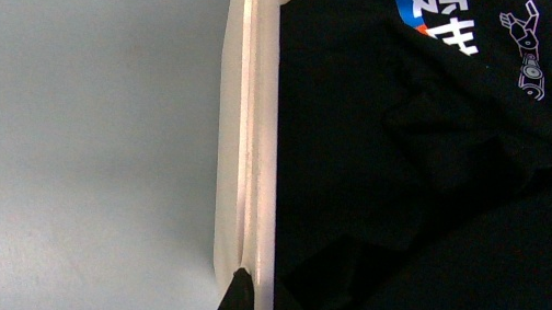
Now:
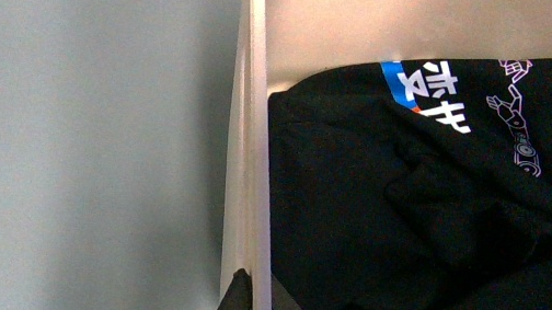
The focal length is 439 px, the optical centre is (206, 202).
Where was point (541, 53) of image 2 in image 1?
out of view
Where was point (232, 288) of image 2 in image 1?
on the gripper
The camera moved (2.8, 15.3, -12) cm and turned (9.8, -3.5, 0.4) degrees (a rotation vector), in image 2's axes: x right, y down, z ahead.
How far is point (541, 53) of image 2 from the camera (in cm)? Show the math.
In image 1: out of view, so can't triangulate
Depth by eye: about 27.7 cm
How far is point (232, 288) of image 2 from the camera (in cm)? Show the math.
In image 1: it moves with the camera, so can't triangulate
Depth by eye: about 8.8 cm
